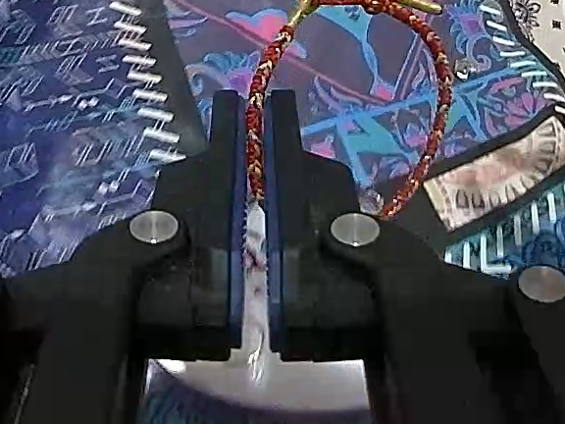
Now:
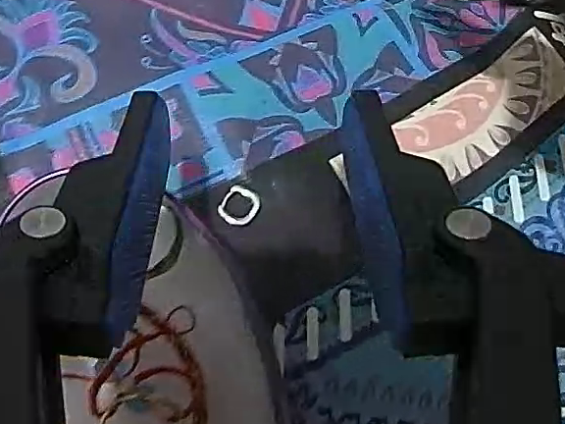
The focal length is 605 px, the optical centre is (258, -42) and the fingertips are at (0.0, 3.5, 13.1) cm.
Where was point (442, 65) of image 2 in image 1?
[495, 134]
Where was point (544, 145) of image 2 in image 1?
[554, 189]
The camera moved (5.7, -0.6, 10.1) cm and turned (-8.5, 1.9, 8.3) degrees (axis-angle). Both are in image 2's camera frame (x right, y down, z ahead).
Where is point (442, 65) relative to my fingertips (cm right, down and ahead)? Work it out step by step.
In image 1: (495, 134)
Lens distortion: too large to triangulate
Depth ≈ 18.9 cm
Right of the camera ≈ 6.0 cm
Down from the camera ≈ 3.5 cm
From the fingertips = (right, down, depth) - fingertips = (6.0, 3.5, 18.9) - (0.0, 3.5, 13.1) = (6.0, 0.0, 5.8) cm
Between the fingers? no
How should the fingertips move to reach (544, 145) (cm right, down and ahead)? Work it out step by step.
In image 1: (554, 189)
Lens distortion: too large to triangulate
Depth ≈ 16.5 cm
Right of the camera ≈ 8.8 cm
Down from the camera ≈ 5.8 cm
From the fingertips = (right, down, depth) - fingertips = (8.8, 5.8, 16.5) - (0.0, 3.5, 13.1) = (8.8, 2.3, 3.4) cm
Between the fingers? no
